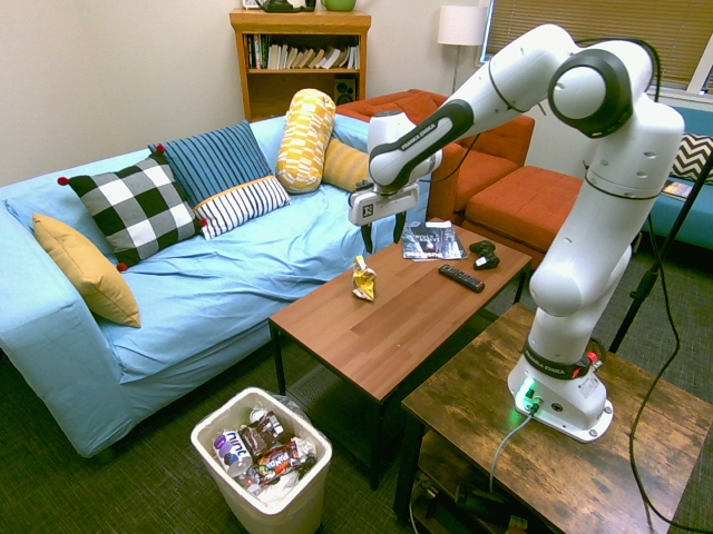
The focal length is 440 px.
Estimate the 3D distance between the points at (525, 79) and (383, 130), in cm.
33.6
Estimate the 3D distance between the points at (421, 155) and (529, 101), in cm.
20.3
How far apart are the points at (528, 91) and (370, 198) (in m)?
0.433
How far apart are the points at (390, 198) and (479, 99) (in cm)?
37.7
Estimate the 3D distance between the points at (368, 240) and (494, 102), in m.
0.480
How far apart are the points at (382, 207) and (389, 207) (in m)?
0.022
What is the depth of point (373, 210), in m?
1.074
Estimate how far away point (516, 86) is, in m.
0.711
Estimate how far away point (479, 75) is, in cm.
75.6
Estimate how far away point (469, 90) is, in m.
0.763
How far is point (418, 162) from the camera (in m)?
0.850
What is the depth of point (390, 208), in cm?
110.2
